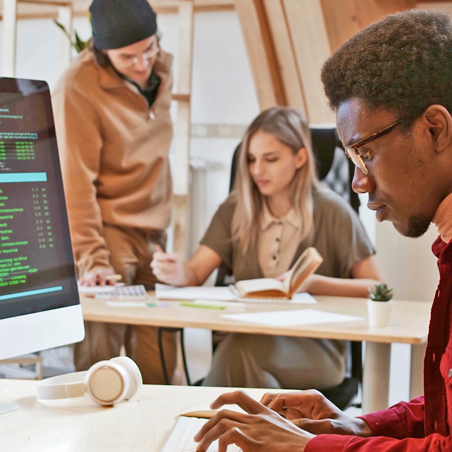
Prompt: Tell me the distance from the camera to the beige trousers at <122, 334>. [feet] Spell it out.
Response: ten feet

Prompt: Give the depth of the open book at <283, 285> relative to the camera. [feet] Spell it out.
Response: nine feet

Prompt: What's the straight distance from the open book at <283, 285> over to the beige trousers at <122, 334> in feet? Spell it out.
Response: two feet

